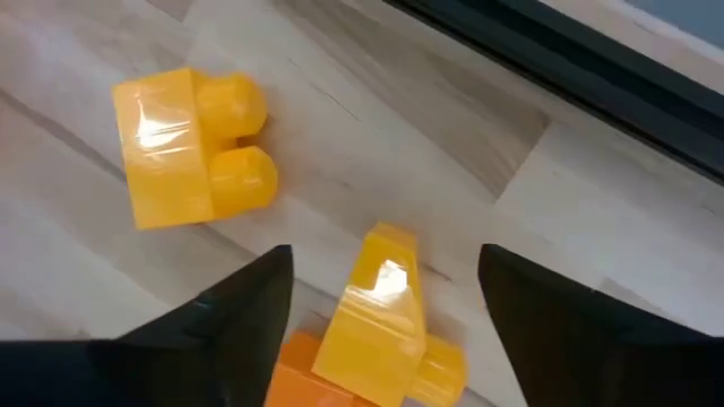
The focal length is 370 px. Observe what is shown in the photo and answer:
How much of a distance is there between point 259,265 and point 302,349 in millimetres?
94

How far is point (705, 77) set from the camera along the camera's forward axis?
0.440ft

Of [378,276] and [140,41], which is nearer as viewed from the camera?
[378,276]

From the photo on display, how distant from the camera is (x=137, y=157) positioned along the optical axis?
0.153 meters

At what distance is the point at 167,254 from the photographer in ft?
0.626

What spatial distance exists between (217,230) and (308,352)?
0.244 ft

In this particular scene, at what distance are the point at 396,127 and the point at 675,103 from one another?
0.103 metres

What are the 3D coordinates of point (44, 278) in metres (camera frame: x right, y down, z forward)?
(-0.181, 0.045, 0.207)

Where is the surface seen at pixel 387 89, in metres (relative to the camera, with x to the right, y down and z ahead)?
(0.012, -0.049, 0.162)

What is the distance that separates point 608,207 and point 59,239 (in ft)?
0.907

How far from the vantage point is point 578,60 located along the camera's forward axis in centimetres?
13.6

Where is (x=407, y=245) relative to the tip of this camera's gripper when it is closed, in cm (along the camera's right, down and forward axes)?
(0.8, 0.0, 3.9)

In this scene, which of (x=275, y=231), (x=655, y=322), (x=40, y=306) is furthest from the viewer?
(x=40, y=306)

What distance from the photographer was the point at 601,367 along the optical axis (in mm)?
62

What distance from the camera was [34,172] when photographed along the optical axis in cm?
20.3

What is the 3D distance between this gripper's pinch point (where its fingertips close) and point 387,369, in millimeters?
55

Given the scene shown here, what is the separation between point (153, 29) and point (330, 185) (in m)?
0.120

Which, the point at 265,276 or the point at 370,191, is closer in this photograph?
the point at 265,276

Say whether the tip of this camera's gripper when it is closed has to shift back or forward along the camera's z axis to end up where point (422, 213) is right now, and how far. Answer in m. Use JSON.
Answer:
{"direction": "forward", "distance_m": 0.055}

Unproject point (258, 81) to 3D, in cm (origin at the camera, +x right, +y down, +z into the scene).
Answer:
(-4.8, -5.6, 17.4)

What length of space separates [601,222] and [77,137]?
26.0cm

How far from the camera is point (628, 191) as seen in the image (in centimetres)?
14.7

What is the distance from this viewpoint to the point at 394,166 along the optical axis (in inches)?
6.49

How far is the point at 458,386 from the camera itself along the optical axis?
0.146 m

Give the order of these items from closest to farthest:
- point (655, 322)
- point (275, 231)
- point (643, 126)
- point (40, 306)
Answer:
point (655, 322) < point (643, 126) < point (275, 231) < point (40, 306)

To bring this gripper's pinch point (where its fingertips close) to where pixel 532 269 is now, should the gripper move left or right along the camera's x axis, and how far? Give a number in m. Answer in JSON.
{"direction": "right", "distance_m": 0.030}

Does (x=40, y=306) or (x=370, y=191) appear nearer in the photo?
(x=370, y=191)
